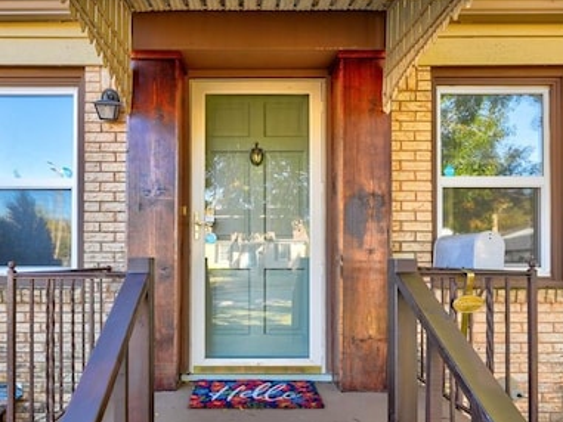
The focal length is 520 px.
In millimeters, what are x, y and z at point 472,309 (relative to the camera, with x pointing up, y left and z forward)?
(-478, -913, 2552)

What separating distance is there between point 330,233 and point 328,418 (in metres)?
1.31

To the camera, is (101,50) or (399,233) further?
(399,233)

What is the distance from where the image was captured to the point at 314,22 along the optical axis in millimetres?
3228

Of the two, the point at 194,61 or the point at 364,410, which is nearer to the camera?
the point at 364,410

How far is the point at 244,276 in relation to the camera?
3.81 meters

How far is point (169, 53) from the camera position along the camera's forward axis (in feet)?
11.0

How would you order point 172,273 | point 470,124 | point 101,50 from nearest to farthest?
point 101,50 < point 172,273 < point 470,124

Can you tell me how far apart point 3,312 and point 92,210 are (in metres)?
0.92

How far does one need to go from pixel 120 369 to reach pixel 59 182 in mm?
2328

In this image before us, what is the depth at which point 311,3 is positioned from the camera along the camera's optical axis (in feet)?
10.1

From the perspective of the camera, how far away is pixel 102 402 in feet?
4.53

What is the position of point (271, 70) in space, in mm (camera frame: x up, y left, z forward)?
(975, 80, 3736)

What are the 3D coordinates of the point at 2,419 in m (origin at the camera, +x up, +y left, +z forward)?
(-1.30, 1.75, 3.07)

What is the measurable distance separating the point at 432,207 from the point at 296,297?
1.15m

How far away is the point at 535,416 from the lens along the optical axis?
7.91ft

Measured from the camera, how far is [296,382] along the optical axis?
348cm

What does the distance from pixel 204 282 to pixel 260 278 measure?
0.41 metres

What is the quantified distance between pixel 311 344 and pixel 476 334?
1145mm

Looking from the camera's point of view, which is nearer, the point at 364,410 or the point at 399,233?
the point at 364,410

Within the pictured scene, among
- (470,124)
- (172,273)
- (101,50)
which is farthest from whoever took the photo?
(470,124)

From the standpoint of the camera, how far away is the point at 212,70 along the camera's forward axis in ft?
12.2

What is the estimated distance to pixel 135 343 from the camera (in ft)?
6.66
